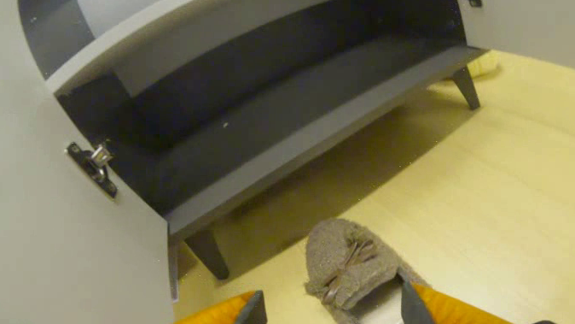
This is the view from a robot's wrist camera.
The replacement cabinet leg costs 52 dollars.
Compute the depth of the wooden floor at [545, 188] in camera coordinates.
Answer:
about 22.1 cm
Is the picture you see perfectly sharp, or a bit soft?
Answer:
The picture is a bit soft and lacks fine detail.
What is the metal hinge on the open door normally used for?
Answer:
It lets the door swing open and closed while staying attached to the cabinet.
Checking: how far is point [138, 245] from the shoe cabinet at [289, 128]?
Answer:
about 20.9 cm
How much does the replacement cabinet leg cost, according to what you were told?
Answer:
The replacement cabinet leg costs 52 dollars.
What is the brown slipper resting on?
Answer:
The brown slipper is resting on the pale yellowish floor.
